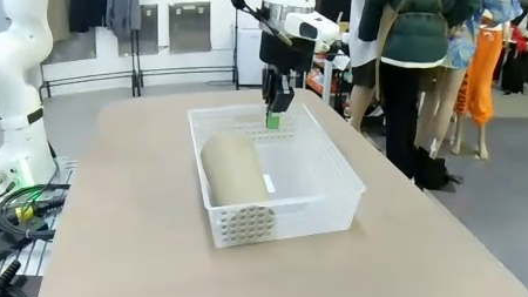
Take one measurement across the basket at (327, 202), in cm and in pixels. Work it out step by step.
Physical size ≈ 20.8 cm
Edge pixels: (200, 180), (344, 159)
Apparent size = √((344 - 200)² + (180 - 159)²) = 146 px
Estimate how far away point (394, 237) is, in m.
0.598
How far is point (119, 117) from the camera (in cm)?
93.1
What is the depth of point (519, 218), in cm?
232.7
